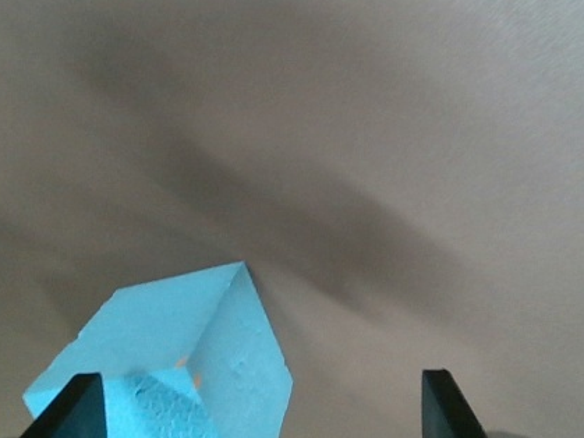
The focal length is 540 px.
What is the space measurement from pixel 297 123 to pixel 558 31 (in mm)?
83

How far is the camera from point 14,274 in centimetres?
22.8

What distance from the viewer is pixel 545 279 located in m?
0.182

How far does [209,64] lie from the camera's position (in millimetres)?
176

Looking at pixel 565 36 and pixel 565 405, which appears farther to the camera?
pixel 565 405

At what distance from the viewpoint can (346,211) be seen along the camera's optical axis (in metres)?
0.187

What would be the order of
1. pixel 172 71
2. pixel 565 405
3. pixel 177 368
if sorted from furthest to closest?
1. pixel 565 405
2. pixel 172 71
3. pixel 177 368

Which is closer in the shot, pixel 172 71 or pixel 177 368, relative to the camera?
pixel 177 368

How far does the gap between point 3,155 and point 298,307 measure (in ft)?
0.416

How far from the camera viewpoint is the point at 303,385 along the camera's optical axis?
0.723 ft

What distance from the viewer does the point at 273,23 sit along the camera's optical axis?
166 millimetres

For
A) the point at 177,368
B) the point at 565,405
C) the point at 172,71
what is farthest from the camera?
the point at 565,405

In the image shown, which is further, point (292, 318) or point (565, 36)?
point (292, 318)

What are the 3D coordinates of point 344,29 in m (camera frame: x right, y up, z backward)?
(0.016, 0.059, -0.163)

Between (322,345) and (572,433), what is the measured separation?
0.322 ft

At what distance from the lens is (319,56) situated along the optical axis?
16.8 centimetres

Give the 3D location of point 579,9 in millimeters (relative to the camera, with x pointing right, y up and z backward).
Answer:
(82, 60, -148)

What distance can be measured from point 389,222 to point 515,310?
54 millimetres

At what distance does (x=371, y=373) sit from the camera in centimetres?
21.1

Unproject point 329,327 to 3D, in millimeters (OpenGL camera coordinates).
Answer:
(14, -40, -207)

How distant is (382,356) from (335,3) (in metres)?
0.128

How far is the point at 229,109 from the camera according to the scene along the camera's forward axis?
18.1 centimetres

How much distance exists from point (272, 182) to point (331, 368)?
79mm
